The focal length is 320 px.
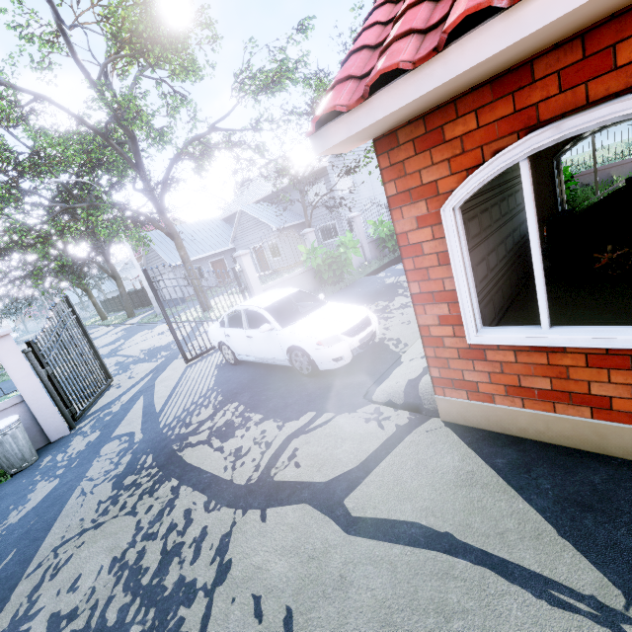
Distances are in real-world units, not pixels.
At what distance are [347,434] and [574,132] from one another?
358cm

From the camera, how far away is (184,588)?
2764mm

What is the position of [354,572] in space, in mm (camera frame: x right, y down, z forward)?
(295, 1986, 2449)

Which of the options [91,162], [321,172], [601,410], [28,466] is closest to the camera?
[601,410]

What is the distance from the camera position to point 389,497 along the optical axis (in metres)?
2.97

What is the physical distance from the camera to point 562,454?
2830mm

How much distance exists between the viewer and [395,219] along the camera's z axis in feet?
10.2

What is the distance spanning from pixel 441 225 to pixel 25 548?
20.0 feet

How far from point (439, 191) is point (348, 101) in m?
1.05

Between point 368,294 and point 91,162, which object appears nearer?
point 368,294

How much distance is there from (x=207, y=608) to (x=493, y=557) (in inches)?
88.2

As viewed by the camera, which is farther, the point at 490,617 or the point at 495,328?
the point at 495,328

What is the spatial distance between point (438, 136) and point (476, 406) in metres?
2.63

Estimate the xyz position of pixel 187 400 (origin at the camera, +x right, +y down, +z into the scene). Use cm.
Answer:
(-274, 180, 673)

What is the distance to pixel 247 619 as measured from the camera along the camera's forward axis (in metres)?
2.37

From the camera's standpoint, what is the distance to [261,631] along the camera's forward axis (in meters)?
2.27

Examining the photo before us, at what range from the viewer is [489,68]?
78.9 inches

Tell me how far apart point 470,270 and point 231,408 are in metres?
4.60

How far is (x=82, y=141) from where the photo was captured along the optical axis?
15445 millimetres

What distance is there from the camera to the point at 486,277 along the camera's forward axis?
4543 mm

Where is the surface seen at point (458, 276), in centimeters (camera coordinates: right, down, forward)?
(131, -37, 289)

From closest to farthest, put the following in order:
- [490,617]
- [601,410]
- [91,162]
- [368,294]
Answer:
[490,617] < [601,410] < [368,294] < [91,162]

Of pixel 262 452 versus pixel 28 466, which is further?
pixel 28 466
